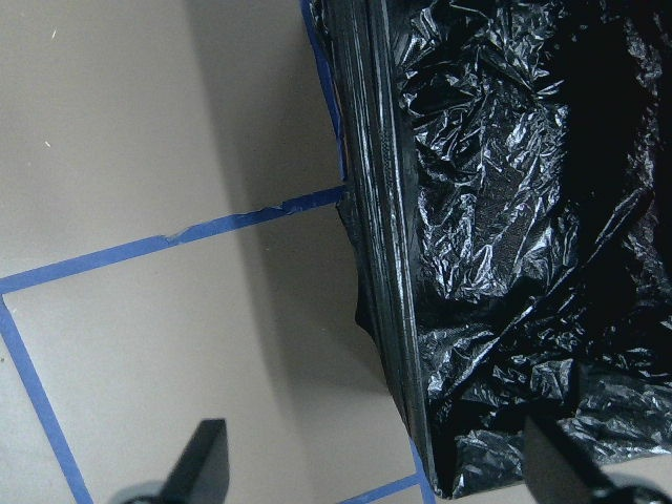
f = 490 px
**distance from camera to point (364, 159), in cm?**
24.4 cm.

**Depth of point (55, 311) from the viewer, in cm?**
30.7 cm.

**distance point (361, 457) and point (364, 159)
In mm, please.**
242 mm.

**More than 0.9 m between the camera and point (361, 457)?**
No.

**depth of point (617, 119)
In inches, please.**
13.5 in.

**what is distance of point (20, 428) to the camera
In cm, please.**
31.7 cm.

